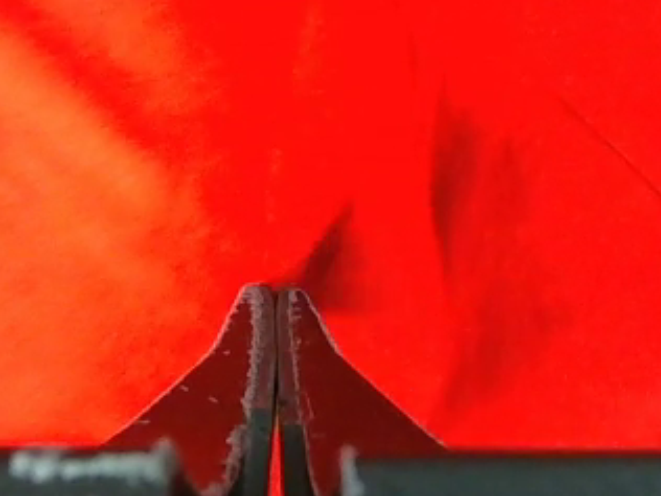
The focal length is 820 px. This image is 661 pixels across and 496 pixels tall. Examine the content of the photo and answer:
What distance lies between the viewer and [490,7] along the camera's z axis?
181 mm

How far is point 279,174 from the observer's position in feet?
0.632

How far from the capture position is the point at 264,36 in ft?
0.583

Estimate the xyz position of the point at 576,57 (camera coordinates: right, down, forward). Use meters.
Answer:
(0.056, -0.044, 0.187)

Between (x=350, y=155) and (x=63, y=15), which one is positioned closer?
(x=63, y=15)

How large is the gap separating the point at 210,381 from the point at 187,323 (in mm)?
114

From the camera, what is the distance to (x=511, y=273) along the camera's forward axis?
21.1cm

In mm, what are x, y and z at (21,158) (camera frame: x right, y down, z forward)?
(-72, -21, 187)

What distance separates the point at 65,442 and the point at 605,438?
14.7cm

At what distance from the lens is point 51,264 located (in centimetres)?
20.1

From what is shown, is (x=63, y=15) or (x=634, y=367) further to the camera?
(x=634, y=367)

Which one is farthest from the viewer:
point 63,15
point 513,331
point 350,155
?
point 513,331

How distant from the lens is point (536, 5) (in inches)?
7.12

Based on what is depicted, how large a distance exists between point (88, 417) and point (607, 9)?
0.167m

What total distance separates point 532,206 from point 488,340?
0.121 ft

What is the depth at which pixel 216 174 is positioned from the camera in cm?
19.1

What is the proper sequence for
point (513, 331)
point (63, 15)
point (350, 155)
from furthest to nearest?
point (513, 331)
point (350, 155)
point (63, 15)

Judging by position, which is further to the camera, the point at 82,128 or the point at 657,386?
the point at 657,386

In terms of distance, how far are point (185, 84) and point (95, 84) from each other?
0.020 metres

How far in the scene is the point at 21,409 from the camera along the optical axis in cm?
22.1

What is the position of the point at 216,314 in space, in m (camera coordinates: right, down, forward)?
(-0.030, 0.017, 0.211)

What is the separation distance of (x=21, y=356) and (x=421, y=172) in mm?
114

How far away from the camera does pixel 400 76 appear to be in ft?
0.609
